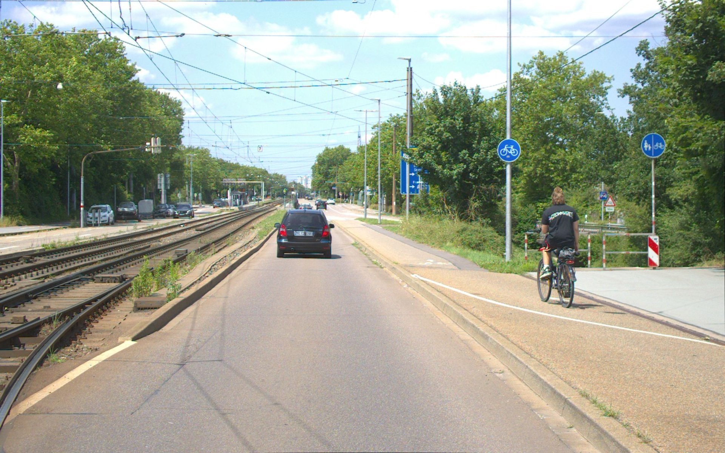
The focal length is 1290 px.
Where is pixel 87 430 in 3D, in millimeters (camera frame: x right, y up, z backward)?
(-1835, -1394, -8690)

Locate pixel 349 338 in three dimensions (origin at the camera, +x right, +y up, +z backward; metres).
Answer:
(-0.12, -1.37, -15.42)

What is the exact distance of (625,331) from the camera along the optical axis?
15.5m

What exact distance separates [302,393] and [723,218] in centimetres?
2672

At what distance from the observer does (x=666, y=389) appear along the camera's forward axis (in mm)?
10367

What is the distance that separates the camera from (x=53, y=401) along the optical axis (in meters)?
9.83

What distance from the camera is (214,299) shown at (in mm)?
21365

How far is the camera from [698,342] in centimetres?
1491

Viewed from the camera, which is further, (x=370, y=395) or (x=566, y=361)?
(x=566, y=361)

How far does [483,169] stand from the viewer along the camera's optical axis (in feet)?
165

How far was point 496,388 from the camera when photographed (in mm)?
11127

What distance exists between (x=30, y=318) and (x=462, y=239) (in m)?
26.7

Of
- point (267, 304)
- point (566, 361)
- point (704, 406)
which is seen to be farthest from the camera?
point (267, 304)

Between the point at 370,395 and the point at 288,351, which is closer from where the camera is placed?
the point at 370,395

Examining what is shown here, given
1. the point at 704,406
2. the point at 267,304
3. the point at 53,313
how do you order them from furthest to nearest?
1. the point at 267,304
2. the point at 53,313
3. the point at 704,406

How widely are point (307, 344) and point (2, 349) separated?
132 inches

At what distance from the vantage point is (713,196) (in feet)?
118

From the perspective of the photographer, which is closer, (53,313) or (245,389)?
(245,389)

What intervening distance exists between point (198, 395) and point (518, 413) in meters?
2.57

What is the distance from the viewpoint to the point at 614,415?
8.61m

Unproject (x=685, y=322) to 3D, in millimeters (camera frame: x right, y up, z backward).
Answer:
(4409, -1360, -17548)

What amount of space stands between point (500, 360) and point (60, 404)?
516 centimetres

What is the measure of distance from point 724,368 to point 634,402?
10.0 ft
